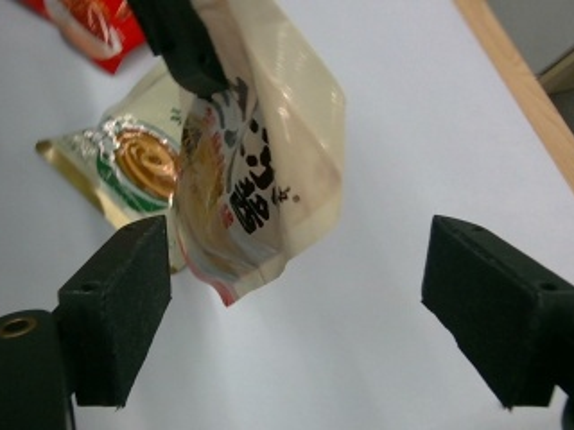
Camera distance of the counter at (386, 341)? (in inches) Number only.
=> 10.9
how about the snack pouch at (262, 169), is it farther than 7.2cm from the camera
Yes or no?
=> Yes
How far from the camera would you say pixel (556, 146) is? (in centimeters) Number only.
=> 44.8
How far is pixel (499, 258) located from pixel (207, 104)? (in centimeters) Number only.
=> 9.7
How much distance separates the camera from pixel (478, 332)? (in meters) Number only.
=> 0.084
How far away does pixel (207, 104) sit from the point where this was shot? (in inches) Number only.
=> 5.1
